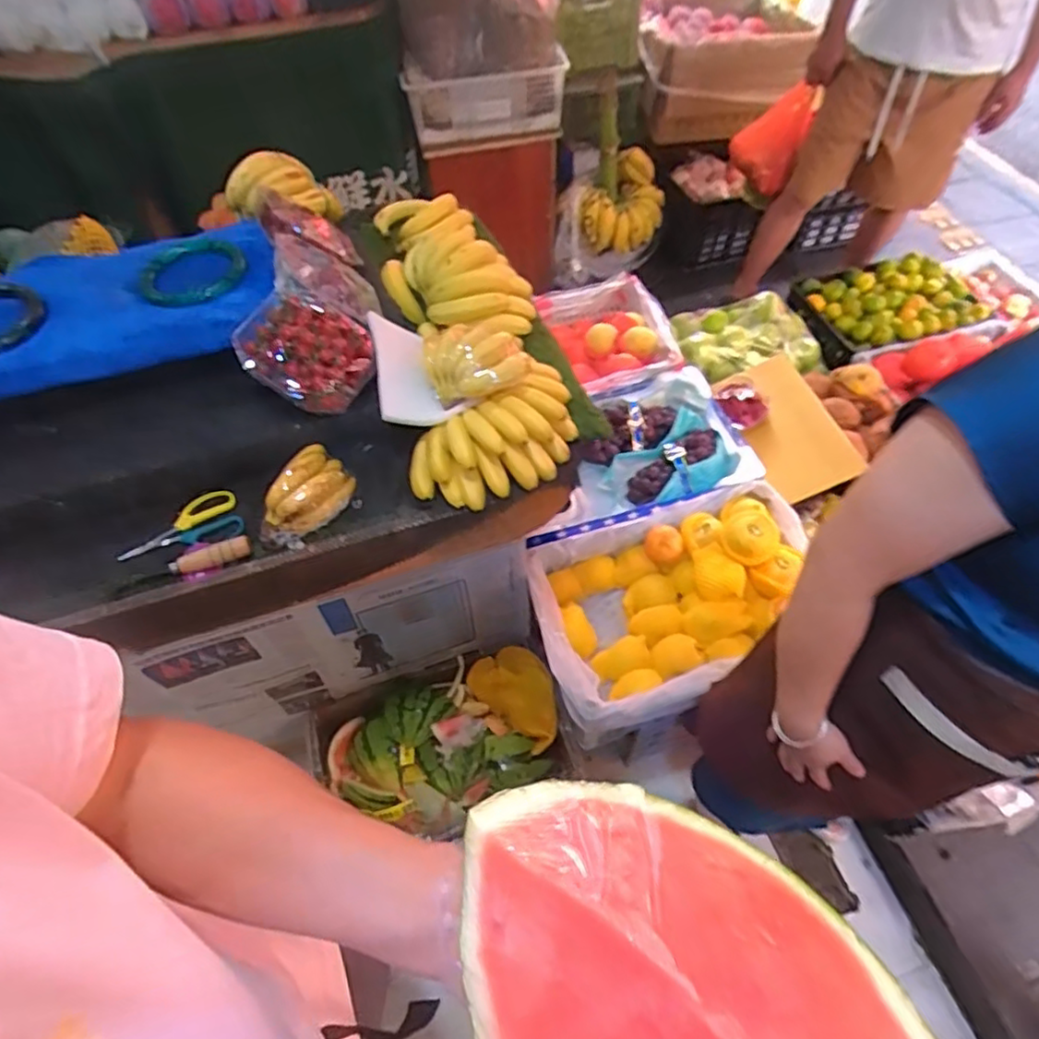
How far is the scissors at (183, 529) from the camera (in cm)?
81.4
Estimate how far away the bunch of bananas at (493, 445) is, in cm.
80.3
